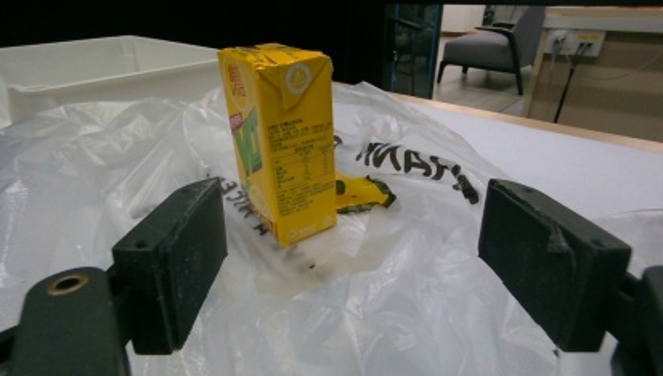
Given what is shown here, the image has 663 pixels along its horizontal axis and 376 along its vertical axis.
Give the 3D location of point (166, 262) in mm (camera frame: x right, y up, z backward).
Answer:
(-33, -15, -69)

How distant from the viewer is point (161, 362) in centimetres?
14.2

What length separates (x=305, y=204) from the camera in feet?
0.68

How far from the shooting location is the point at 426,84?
6.905 feet

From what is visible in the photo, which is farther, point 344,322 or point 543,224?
point 344,322

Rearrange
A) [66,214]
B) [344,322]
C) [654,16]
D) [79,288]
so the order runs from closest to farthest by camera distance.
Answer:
[79,288] → [344,322] → [66,214] → [654,16]

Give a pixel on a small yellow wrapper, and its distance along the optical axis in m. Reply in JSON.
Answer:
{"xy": [363, 193], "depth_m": 0.249}

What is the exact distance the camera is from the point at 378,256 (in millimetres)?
195

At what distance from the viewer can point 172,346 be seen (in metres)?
0.07

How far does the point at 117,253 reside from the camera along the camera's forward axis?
0.216 ft

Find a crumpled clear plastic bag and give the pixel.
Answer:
(395,301)

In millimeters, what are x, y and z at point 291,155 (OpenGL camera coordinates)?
(-22, 18, -189)

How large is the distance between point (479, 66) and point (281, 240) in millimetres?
3139

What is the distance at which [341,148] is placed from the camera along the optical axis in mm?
310

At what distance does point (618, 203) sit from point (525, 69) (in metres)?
3.51

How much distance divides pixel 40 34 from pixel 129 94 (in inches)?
22.63

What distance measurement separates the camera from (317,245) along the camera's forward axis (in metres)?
0.21

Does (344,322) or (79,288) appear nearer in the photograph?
(79,288)

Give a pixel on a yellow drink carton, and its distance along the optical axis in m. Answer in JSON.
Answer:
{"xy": [283, 132], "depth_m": 0.181}
